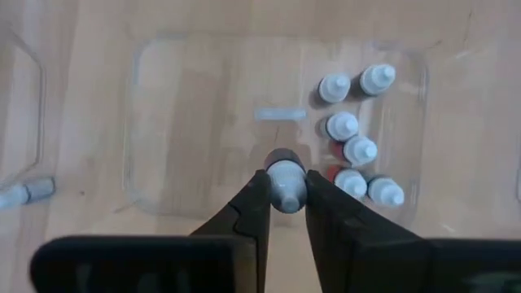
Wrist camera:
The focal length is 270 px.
**Question:** In the real world, how wide is the bottle at (378,76) (inches)?
**Answer:** The width across the bottle at (378,76) works out to 0.9 inches.

